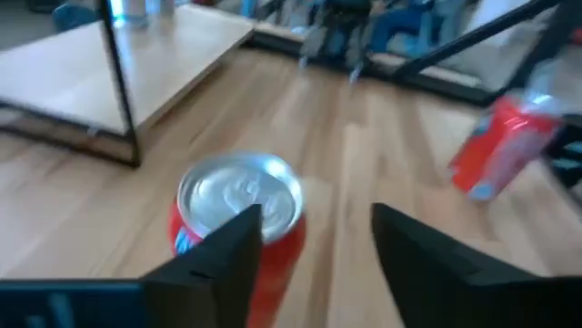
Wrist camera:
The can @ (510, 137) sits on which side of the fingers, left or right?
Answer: right
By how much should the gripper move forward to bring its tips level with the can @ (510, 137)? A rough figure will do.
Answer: around 20 cm
